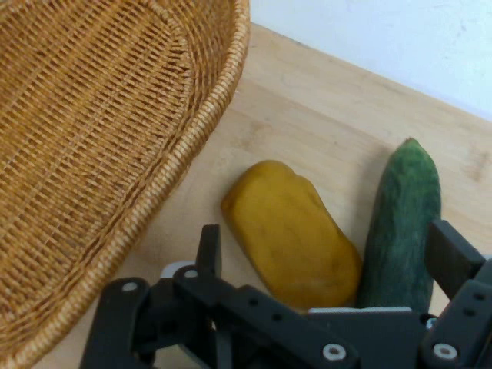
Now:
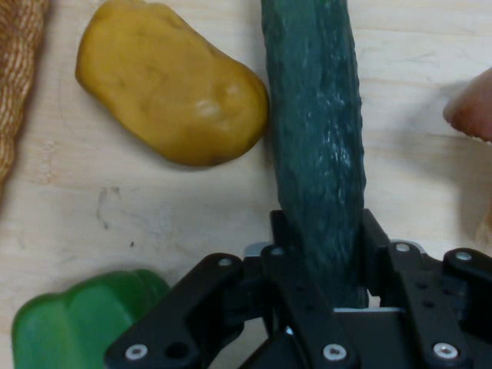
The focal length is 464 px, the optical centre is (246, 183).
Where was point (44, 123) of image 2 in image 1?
[168, 216]
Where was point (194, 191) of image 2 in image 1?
hidden
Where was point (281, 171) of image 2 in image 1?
hidden
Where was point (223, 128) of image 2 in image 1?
[327, 291]
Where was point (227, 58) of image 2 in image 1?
[345, 239]
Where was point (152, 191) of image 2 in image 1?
hidden
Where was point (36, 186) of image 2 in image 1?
[144, 264]
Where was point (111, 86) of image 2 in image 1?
[254, 229]
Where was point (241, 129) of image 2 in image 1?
[339, 296]
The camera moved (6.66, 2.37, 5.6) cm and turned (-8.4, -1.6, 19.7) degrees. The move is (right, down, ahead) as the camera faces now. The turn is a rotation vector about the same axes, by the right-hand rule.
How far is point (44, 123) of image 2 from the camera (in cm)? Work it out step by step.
Match in image 1: (168, 216)
Lens distortion: small
Without the rotation = (168, 216) rotated by (8.4, 1.6, -19.7) degrees = (185, 171)
Shift in x = 185 - 44 = 141 px
Pixels from centre = 185 - 246 = -61 px
Depth = (focal length * move right - pixels from centre * move ahead) / shift = (464 * 6.66 - (-61) * 5.6) / 141 = (3090.24 - (-341.6)) / 141 = 3431.84 / 141 = 24.3 cm
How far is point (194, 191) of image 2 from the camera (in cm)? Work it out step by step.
Match in image 1: hidden, so can't triangulate
Depth by eye: about 22.7 cm
